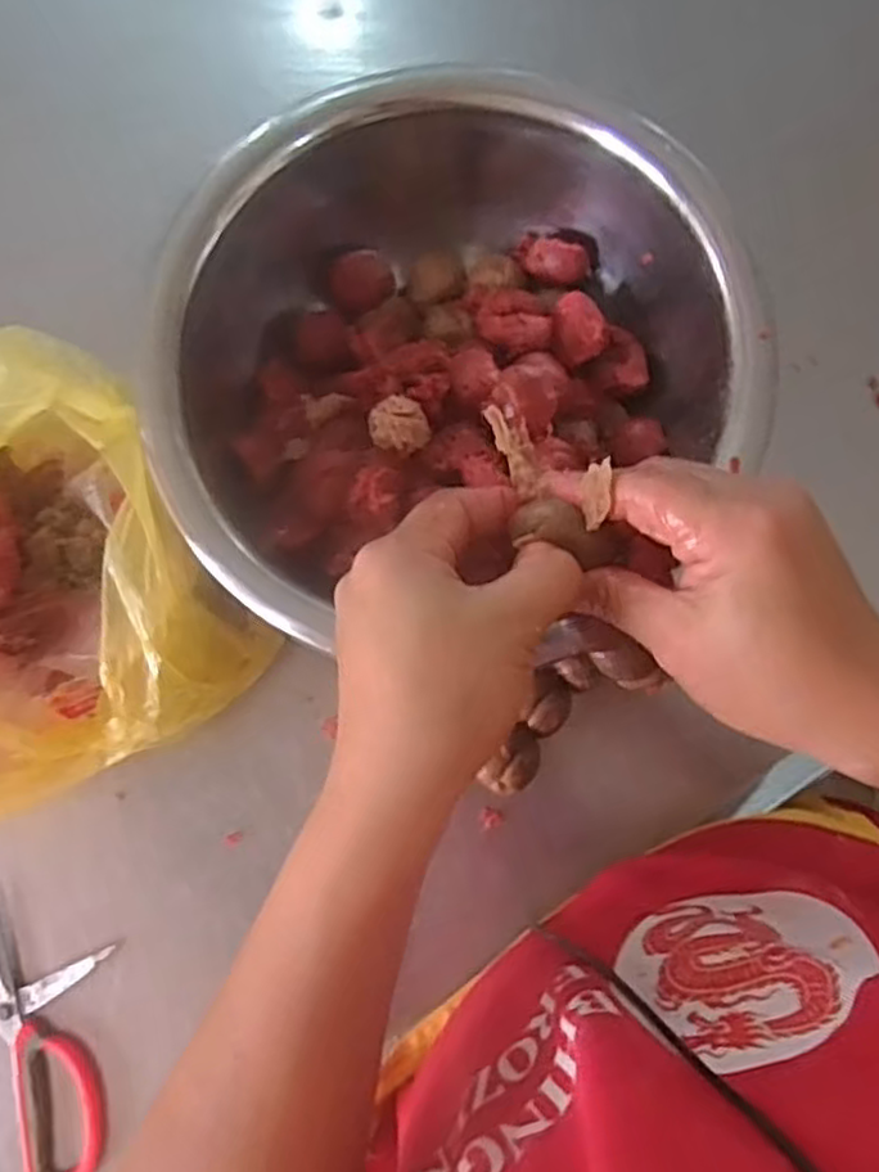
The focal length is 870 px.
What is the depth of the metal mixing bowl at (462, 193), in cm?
45.2
